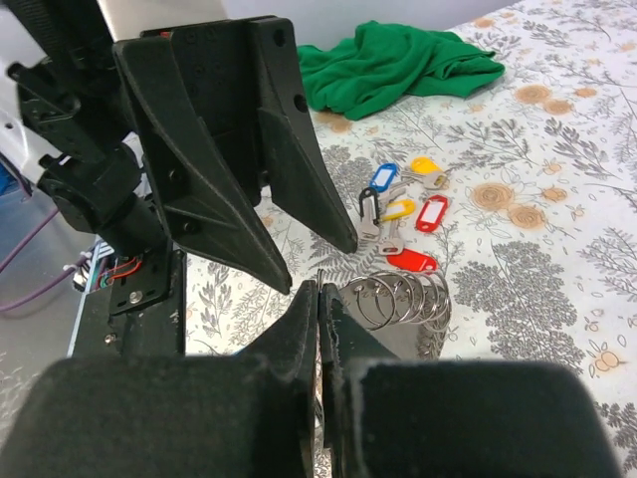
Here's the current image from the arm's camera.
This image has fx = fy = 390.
| range to the surface at <321, 218> | 200 mm |
| the surface at <593, 325> camera distance | 284 mm |
| camera range to the surface at <585, 382> | 262 mm |
| distance from camera to the surface at <560, 444> | 30 mm |
